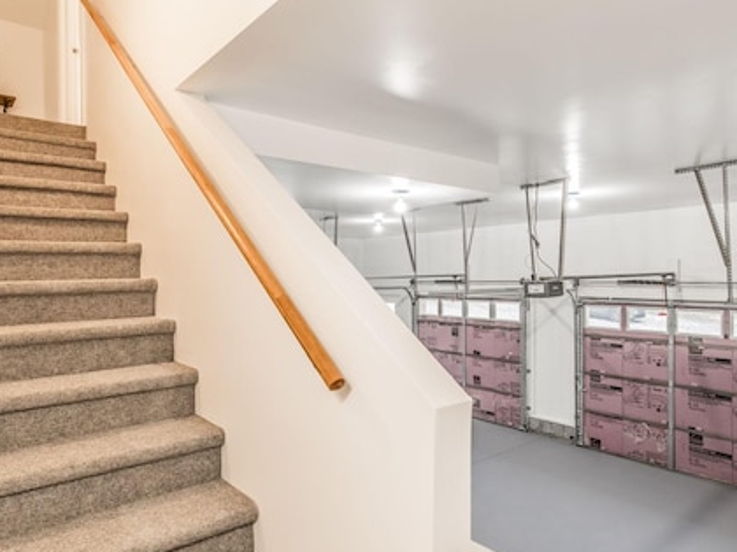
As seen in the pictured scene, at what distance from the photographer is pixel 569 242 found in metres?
6.08

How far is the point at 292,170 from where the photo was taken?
283 cm

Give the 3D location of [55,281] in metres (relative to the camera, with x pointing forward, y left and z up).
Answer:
(2.06, 1.25, -0.02)

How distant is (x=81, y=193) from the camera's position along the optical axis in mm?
2665

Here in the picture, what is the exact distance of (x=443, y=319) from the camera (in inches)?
294

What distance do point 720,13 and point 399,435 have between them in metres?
1.33

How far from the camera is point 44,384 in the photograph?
66.5 inches

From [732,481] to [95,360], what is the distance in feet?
18.1

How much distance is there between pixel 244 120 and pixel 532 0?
4.50 ft

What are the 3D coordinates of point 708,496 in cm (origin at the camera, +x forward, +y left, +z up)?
(440, -310, -202)

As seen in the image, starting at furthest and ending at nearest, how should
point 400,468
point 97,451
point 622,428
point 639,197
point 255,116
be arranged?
point 622,428
point 639,197
point 255,116
point 97,451
point 400,468

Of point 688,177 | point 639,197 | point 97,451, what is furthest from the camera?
point 639,197

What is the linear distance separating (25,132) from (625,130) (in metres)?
3.24

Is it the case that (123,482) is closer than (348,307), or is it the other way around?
(348,307)

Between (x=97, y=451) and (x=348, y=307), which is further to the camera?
(x=97, y=451)

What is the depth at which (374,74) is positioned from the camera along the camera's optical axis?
1761 mm

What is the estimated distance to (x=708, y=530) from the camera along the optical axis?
3815mm

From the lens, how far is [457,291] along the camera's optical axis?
7.27 meters

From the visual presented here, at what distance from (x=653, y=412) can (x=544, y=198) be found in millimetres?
2714

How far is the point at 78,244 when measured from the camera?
2.23 m

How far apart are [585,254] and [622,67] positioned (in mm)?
4700

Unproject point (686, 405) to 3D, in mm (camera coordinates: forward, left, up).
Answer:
(4973, -3260, -1330)

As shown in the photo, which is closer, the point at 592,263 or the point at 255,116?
the point at 255,116
